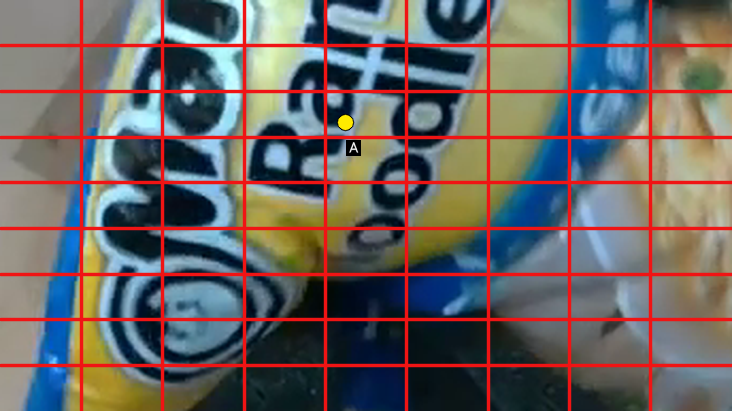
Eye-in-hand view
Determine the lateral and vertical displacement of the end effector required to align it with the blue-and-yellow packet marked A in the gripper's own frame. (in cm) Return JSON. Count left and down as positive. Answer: {"left_cm": 0.7, "down_cm": -3.9}
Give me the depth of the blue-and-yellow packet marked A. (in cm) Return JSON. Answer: {"answer_cm": 6.7}
